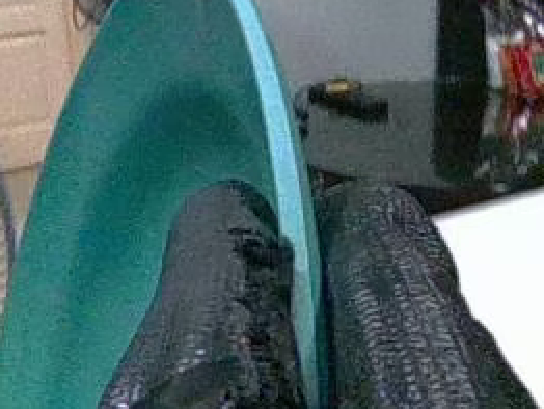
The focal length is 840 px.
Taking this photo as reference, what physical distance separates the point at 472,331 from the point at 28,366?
0.626 ft

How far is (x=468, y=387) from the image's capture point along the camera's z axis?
6.4 cm

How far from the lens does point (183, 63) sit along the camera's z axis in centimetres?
16.5

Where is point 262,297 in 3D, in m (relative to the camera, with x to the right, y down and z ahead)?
(-0.001, 0.008, 0.071)

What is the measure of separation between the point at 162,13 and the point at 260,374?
0.366 ft

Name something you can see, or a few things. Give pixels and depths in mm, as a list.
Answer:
- plate (57, 341): 234 mm

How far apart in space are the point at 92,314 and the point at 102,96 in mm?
63

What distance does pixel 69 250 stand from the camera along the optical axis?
0.23 meters

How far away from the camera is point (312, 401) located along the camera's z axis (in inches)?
2.75

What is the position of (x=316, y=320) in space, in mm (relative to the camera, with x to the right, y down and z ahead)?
(4, 10, 76)

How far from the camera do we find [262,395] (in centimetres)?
6.3

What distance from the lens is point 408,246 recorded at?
0.08 meters

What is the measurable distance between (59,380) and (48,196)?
0.169ft

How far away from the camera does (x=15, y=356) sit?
9.41 inches

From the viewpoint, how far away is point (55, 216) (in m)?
0.23
